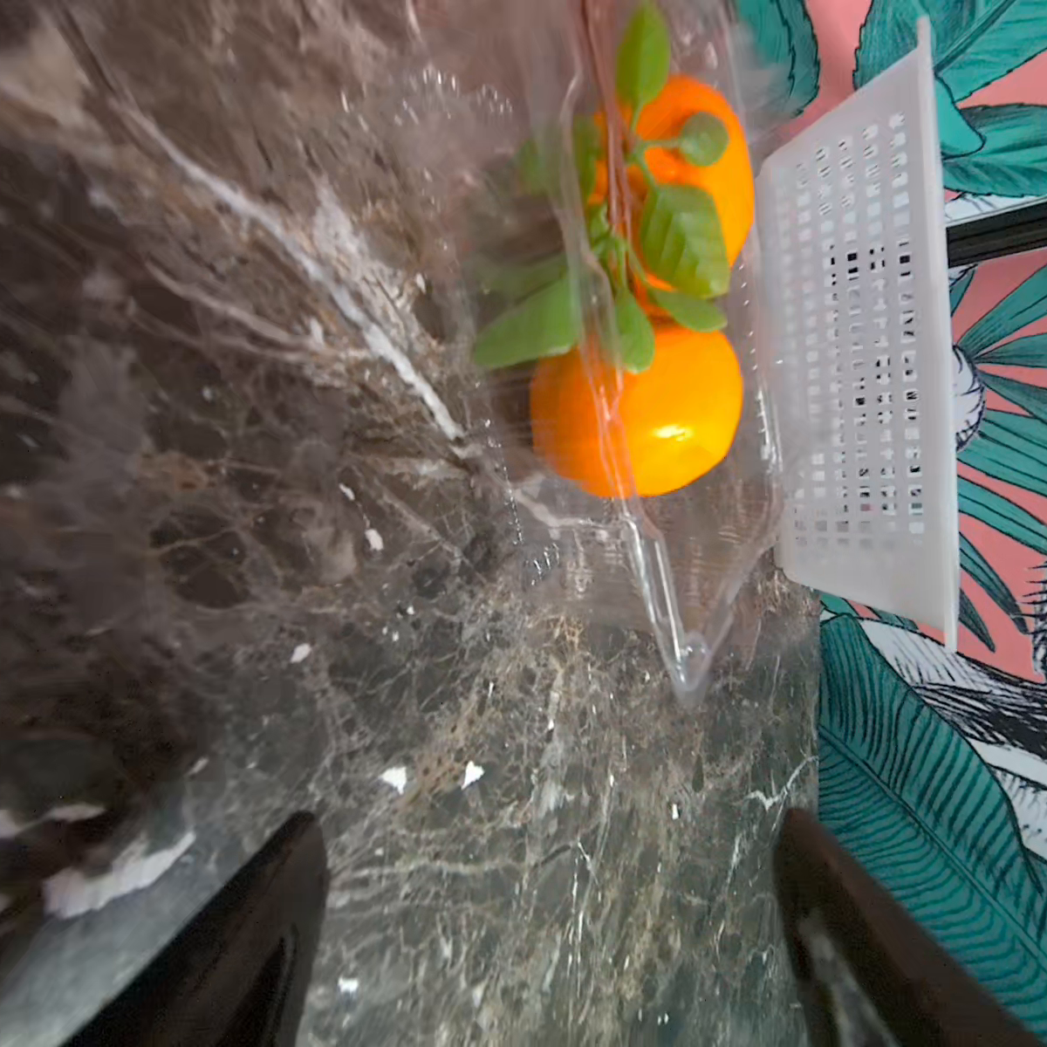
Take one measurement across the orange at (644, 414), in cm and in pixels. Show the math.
Actual span ≈ 6.0 cm
Edge pixels: (535, 446), (742, 386)
Span in pixels = √((742 - 535)² + (446 - 386)²) = 216 px
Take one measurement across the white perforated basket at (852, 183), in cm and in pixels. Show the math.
Actual span ≈ 11.0 cm
Edge pixels: (767, 343), (950, 333)
Span in pixels = √((950 - 767)² + (343 - 333)²) = 183 px
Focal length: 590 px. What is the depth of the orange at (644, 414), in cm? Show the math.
Depth = focal length × actual span / span in pixels = 590 × 6.0 / 216 = 16.4 cm
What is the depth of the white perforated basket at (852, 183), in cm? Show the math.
Depth = focal length × actual span / span in pixels = 590 × 11.0 / 183 = 35.5 cm
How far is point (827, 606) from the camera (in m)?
0.620
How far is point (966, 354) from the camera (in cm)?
60.4
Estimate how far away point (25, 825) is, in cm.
8.7
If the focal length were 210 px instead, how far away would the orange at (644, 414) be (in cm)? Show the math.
Depth = focal length × actual span / span in pixels = 210 × 6.0 / 216 = 5.8 cm
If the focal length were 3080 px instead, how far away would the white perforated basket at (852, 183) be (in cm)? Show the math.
Depth = focal length × actual span / span in pixels = 3080 × 11.0 / 183 = 185.1 cm
